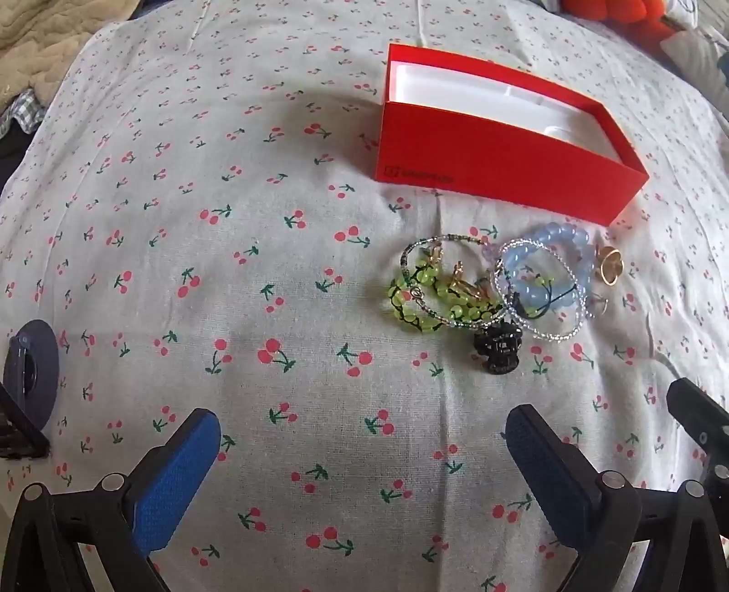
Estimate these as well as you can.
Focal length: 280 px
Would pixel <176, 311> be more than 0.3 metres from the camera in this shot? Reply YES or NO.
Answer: NO.
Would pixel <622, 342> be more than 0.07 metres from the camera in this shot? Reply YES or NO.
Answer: YES.
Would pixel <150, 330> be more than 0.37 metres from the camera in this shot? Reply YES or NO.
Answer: NO.
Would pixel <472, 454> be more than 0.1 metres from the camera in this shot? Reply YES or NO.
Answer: YES.
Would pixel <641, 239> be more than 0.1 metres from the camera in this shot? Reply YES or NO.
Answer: YES.
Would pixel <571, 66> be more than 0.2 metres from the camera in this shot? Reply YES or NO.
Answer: YES.
